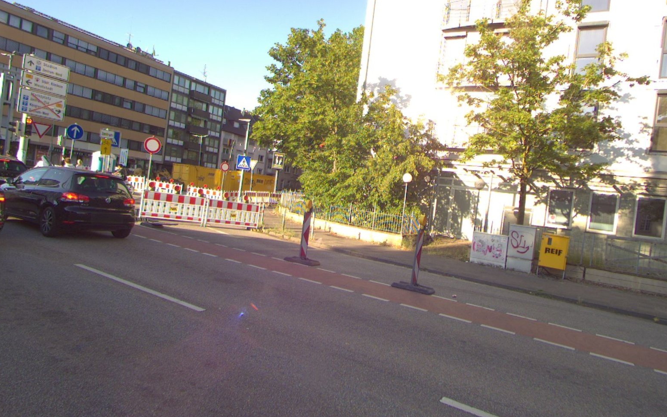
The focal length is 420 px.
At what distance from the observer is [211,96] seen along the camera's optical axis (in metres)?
76.6

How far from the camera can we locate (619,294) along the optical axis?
11124mm

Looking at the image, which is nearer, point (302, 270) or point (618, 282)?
point (302, 270)

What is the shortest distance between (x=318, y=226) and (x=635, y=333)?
44.7 feet

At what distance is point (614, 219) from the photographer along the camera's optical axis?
16481 mm

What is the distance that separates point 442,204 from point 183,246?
13.1m

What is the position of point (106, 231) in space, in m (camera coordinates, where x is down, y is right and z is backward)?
(0.49, -5.05, -9.68)

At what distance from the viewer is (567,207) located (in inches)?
688

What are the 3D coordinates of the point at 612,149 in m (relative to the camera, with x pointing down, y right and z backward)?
(-2.29, 11.23, -16.60)

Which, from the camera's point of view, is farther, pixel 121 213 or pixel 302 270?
pixel 121 213

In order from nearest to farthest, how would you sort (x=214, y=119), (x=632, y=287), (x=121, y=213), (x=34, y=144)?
(x=121, y=213) < (x=632, y=287) < (x=34, y=144) < (x=214, y=119)

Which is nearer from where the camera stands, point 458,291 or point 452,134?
point 458,291

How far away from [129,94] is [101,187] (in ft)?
201

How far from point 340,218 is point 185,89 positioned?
203 feet

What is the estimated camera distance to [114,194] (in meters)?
9.65

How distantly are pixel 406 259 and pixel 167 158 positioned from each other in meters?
64.7

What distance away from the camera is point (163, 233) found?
12.5 meters

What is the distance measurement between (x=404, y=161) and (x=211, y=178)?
1317 inches

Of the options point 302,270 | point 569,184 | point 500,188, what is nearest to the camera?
point 302,270

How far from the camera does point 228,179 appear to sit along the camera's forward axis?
48403 mm

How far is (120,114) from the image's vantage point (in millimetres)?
62500

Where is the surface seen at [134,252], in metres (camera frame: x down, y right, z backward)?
(0.86, -4.02, -8.78)

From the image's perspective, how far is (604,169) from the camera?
14.0 metres
